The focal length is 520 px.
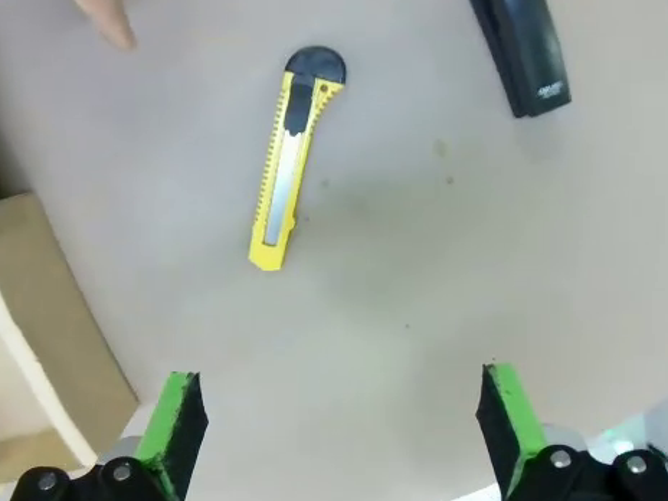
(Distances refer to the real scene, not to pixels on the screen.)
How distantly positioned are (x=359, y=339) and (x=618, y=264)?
20.3 centimetres

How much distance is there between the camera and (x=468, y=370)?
0.370m

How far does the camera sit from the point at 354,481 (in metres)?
0.398

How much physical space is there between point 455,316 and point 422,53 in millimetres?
180

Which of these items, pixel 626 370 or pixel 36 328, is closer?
pixel 36 328

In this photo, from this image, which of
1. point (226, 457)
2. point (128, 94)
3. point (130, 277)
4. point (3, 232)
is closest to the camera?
point (3, 232)

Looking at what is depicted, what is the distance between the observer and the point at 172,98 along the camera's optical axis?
0.312m

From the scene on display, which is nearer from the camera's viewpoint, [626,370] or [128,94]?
[128,94]

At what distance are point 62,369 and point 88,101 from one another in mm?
178

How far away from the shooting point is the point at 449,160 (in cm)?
32.7

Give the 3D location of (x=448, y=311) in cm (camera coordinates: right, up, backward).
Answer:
(8.0, -4.3, -35.6)

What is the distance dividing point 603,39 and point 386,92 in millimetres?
162

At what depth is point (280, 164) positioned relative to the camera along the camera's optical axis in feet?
1.060

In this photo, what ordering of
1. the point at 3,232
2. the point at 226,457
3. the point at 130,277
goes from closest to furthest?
the point at 3,232 → the point at 130,277 → the point at 226,457

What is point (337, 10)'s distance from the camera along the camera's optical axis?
0.982 feet

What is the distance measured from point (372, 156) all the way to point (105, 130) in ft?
0.584

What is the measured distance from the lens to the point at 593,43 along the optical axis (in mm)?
306

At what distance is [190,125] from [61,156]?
0.098 metres

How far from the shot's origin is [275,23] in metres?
0.301

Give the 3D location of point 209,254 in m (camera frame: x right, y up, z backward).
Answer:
(-0.084, -0.003, -0.341)

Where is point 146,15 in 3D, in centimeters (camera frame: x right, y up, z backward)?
(-12.2, 15.2, -29.6)

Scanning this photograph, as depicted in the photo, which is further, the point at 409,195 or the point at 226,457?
the point at 226,457

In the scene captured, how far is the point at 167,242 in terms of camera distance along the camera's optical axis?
339mm
